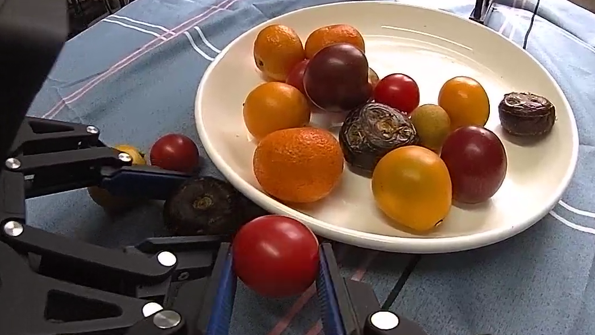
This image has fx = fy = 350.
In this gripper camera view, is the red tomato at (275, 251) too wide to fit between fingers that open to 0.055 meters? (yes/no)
no
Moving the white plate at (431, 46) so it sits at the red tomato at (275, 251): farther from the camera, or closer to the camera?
closer
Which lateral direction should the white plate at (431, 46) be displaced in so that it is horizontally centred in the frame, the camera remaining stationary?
left
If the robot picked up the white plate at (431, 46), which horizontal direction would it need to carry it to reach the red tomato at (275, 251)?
left
